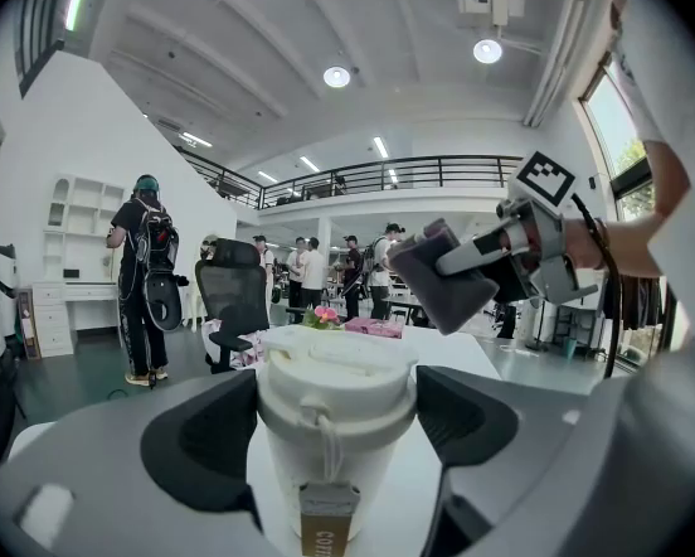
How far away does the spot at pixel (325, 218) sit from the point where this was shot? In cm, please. About 448.9 cm from the camera.
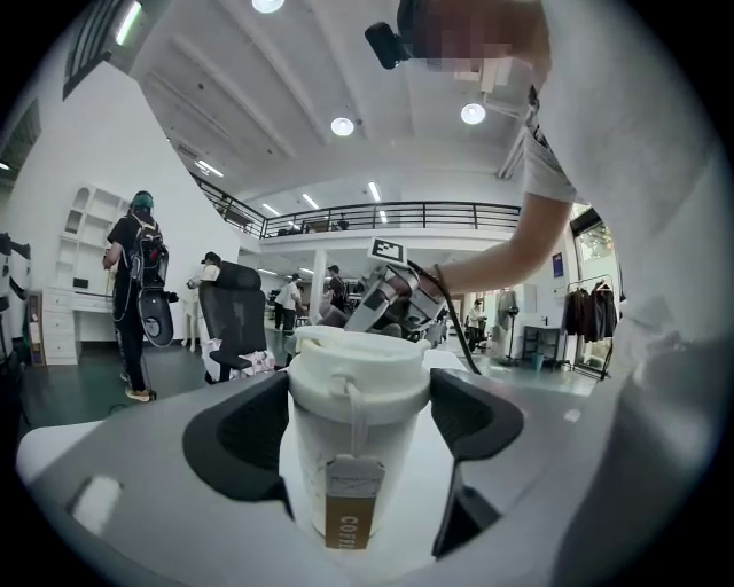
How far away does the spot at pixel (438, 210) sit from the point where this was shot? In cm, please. About 396.3 cm from the camera.
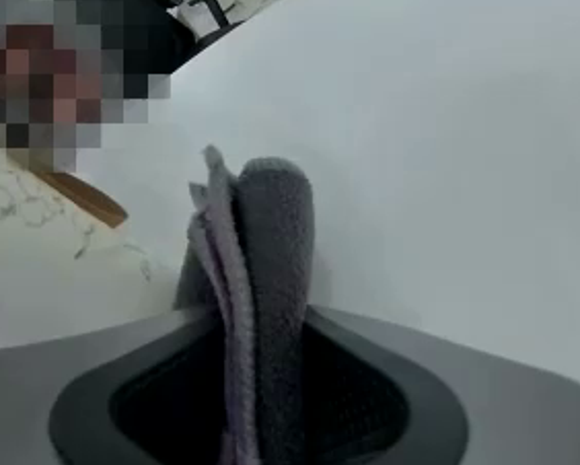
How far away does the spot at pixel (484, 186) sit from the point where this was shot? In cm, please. About 11.8 cm from the camera.
